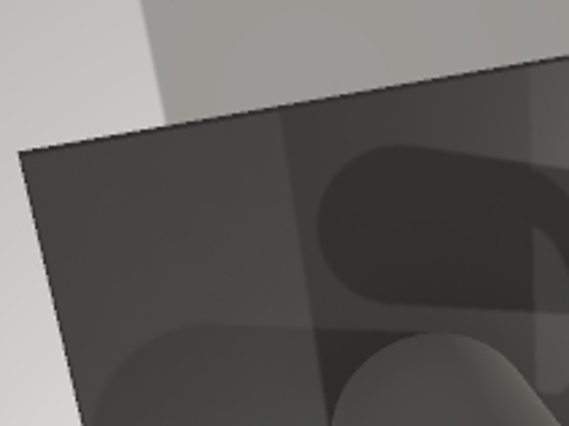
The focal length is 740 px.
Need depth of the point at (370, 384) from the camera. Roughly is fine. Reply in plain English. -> The point at (370, 384) sits 11 inches from the camera.
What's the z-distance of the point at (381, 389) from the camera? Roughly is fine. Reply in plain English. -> The range from the camera to the point at (381, 389) is 10 inches.
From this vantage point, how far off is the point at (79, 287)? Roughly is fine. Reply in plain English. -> Looking through the camera, the point at (79, 287) is about 11 inches away.
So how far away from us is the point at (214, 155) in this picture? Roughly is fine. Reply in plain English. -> Seen from the camera, the point at (214, 155) lies at a depth of 11 inches.
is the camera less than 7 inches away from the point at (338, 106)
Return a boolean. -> False
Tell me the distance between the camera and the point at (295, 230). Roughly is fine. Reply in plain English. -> From the lens, the point at (295, 230) is about 11 inches away.
